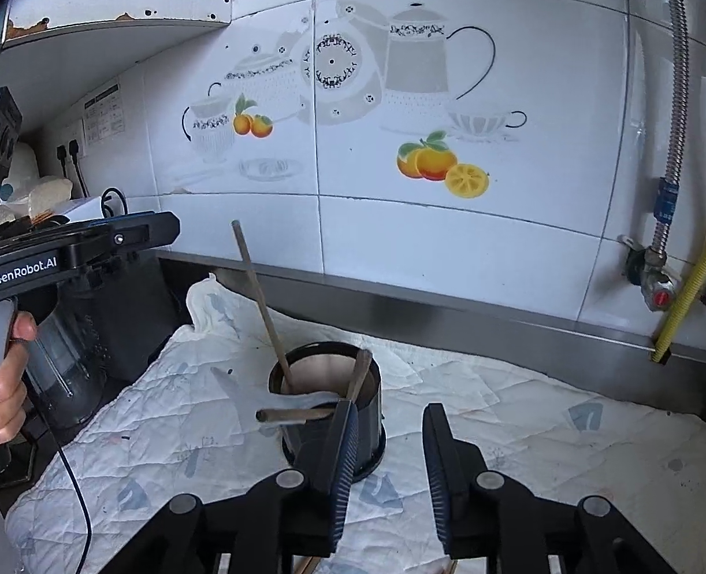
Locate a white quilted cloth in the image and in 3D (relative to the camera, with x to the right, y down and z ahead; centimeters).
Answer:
(530, 439), at (20.6, 17.6, 34.9)

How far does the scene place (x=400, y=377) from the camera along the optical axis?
1.485 feet

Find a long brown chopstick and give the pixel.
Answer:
(262, 299)

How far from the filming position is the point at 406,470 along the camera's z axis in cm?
33.8

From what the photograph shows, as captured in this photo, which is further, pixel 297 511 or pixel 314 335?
pixel 314 335

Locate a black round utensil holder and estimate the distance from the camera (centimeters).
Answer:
(368, 421), 30.1 centimeters

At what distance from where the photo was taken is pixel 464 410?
0.401 meters

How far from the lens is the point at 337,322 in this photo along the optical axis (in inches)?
18.92

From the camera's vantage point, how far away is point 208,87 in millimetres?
414

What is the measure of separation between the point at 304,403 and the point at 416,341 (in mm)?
197

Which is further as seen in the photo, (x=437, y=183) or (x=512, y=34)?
(x=437, y=183)

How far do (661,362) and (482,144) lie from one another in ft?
1.118

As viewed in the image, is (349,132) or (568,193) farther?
(349,132)

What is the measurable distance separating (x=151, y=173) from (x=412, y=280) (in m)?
0.488

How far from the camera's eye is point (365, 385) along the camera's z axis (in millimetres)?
315

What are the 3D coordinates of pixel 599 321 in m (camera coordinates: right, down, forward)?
(0.295, 0.036, 0.350)

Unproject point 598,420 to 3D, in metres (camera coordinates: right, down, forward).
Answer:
(0.293, 0.156, 0.328)

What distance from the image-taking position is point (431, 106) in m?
0.328

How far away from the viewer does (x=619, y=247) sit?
0.998 ft

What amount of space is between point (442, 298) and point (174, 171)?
1.520ft
